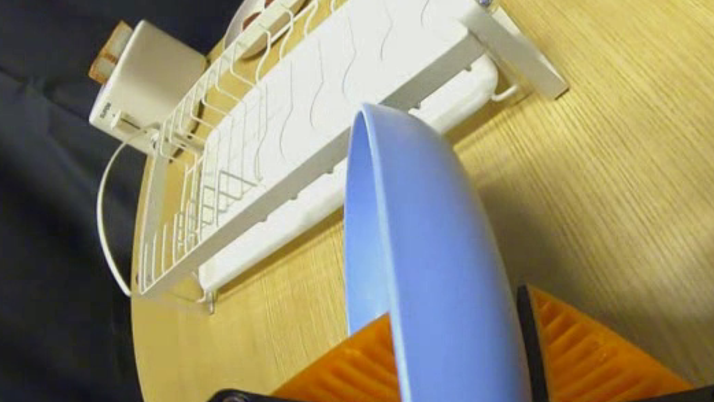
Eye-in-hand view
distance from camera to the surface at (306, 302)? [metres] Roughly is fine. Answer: 0.31 metres
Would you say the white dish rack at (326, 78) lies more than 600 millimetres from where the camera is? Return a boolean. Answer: false
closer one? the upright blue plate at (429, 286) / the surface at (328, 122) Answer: the upright blue plate at (429, 286)
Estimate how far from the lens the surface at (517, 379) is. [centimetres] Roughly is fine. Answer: 9 centimetres
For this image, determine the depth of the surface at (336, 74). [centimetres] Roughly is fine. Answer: 37 centimetres
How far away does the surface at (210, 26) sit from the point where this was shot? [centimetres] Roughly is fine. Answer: 84 centimetres
